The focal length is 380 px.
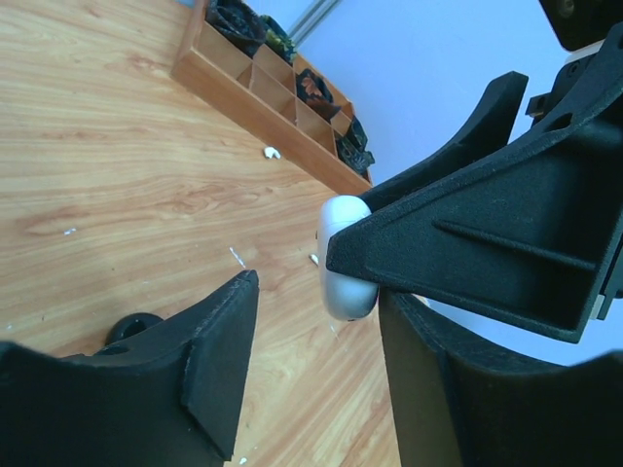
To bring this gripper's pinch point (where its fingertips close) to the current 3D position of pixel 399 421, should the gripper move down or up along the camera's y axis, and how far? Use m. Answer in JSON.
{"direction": "down", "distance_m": 0.035}

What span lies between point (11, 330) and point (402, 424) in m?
0.24

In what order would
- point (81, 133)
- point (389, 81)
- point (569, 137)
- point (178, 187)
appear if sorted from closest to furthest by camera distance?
point (569, 137) < point (81, 133) < point (178, 187) < point (389, 81)

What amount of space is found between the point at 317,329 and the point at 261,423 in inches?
5.32

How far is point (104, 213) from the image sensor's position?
309 millimetres

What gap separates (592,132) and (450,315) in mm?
718

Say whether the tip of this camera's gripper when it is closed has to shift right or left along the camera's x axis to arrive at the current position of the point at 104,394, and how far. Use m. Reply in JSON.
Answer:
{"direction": "left", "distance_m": 0.027}

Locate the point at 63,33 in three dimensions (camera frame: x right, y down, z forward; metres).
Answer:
(-0.252, -0.202, 0.372)

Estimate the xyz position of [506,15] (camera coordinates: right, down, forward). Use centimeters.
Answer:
(31.9, -37.5, 63.4)

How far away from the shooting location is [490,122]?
0.17m

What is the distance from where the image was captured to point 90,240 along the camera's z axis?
288mm

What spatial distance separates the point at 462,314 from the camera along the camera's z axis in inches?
30.02

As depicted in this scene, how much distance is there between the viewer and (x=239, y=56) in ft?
1.75

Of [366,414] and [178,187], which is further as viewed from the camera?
[366,414]

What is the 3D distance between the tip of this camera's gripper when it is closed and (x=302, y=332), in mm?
276

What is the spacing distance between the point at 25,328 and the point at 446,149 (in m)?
0.26

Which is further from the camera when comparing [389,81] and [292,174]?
[389,81]

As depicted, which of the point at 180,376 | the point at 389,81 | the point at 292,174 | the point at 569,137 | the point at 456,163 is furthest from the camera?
the point at 389,81

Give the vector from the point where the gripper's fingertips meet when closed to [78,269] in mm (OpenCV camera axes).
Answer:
(-172, 5, 122)

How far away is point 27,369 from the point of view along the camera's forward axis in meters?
0.04

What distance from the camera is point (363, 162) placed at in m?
0.64

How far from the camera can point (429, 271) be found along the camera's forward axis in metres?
0.12

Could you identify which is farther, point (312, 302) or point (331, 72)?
point (331, 72)

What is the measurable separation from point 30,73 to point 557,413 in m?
0.42

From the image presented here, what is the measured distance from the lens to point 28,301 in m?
0.24

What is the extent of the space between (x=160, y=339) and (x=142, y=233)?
0.887ft

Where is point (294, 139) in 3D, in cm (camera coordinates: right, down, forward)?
(-3.3, -14.1, 55.2)
